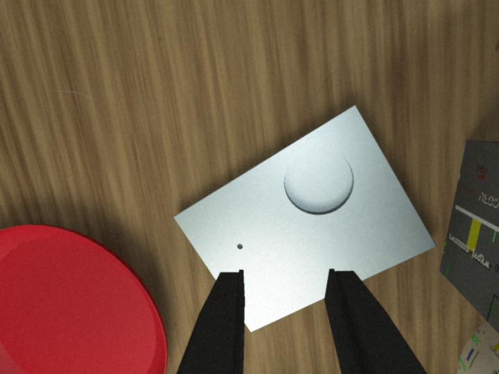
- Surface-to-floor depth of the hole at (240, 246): 4 mm
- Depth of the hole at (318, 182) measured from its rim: 7 mm
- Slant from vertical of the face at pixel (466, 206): 0 deg
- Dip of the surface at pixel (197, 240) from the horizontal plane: 0 deg
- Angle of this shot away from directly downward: 15 deg
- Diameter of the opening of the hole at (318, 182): 47 mm
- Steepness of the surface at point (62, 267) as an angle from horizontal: 0 deg
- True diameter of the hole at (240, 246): 4 mm
